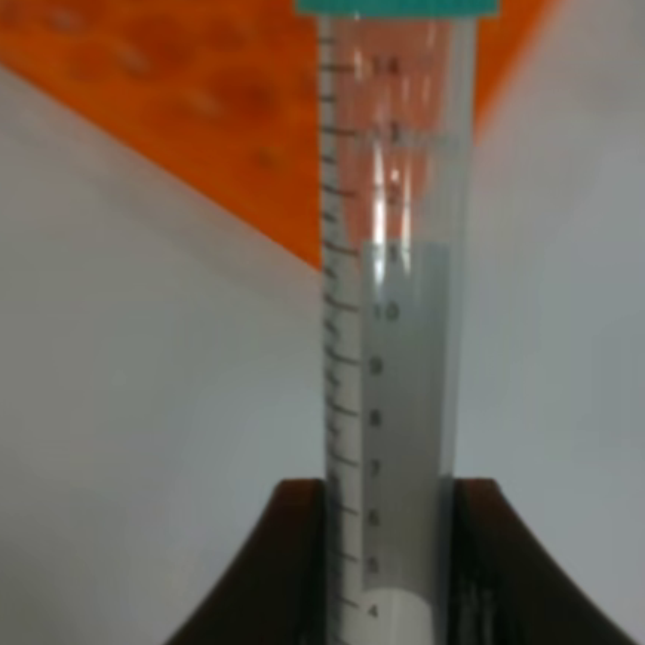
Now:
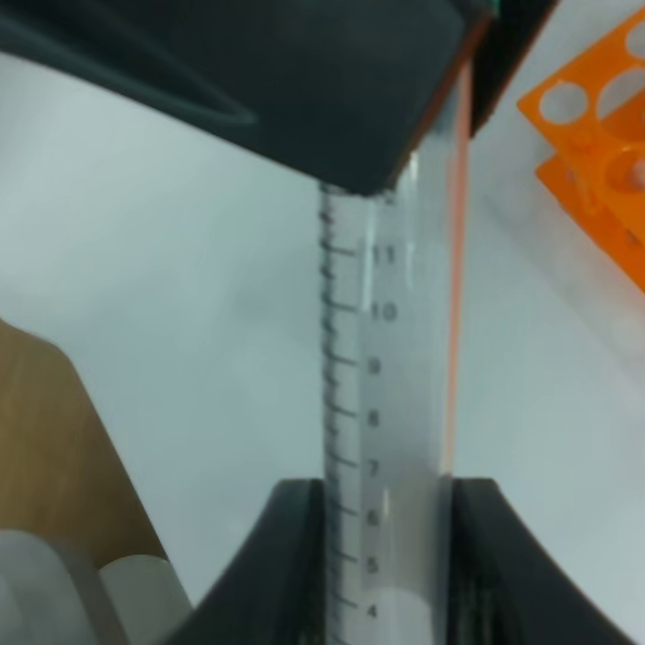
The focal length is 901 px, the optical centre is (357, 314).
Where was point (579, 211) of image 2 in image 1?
[24, 67]
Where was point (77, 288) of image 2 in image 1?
out of view
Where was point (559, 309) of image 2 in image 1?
[38, 159]
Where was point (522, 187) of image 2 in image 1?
out of view
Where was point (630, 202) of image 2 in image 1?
[19, 36]
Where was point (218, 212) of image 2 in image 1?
out of view
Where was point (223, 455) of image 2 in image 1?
out of view
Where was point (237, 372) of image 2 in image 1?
out of view
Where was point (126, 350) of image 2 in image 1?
out of view
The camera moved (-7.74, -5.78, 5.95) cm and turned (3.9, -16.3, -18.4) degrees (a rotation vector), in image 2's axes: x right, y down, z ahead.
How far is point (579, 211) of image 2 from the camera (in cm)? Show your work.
Same point in image 1: (24, 67)
Lens distortion: small
With the camera's turn undone = (24, 67) rotated by (-3.9, 16.3, 18.4) degrees = (371, 95)
Shift in x = 371 − 579 = -208 px
Pixels from centre = 371 − 357 = 14 px
Depth = (focal length × move right − pixels from centre × move ahead) / shift = (901 × (-7.74) − 14 × 5.95) / (-208) = (-6973.74 − 83.3) / (-208) = -7057.04 / (-208) = 33.9 cm
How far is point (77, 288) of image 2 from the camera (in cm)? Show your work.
Same point in image 1: out of view, so can't triangulate
Depth by eye ≈ 41.7 cm
